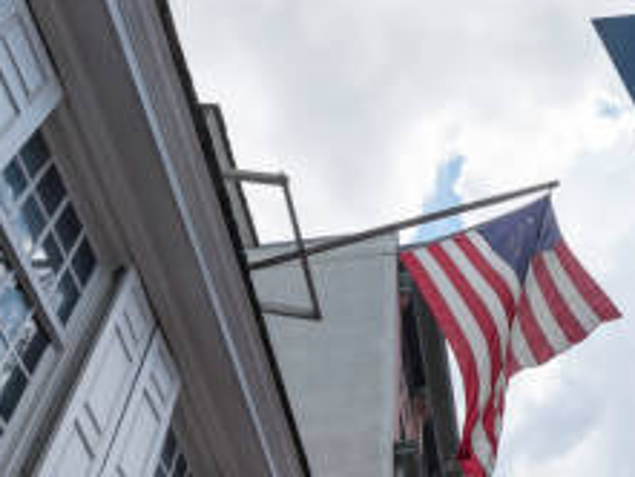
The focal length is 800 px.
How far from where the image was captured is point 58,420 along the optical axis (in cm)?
527

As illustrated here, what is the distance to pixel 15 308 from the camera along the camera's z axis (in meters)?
5.37

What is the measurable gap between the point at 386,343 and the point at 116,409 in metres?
10.8

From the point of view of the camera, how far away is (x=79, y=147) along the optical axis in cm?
606

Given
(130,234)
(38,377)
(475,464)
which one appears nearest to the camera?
(38,377)

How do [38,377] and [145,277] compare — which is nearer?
[38,377]

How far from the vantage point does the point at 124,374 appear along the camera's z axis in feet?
20.4

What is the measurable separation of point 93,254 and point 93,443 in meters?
1.46

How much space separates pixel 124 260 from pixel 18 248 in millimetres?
1302

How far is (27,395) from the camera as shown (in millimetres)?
5405

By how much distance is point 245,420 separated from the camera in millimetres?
7566

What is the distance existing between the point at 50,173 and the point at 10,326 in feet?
3.98

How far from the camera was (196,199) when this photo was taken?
6.57 metres

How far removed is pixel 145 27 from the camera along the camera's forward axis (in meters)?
5.86

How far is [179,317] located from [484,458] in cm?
353

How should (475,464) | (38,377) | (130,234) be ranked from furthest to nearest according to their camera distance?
(475,464) → (130,234) → (38,377)

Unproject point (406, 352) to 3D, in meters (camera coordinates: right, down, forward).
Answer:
(2.22, 2.69, 19.11)

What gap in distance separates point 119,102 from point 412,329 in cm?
1442

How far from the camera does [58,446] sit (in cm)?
518

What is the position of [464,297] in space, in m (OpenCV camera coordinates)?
(1.58, 0.62, 8.36)

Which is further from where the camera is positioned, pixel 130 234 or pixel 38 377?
pixel 130 234

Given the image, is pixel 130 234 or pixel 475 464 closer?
pixel 130 234

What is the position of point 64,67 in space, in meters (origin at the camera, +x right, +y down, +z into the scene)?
(-1.60, -1.15, 5.78)
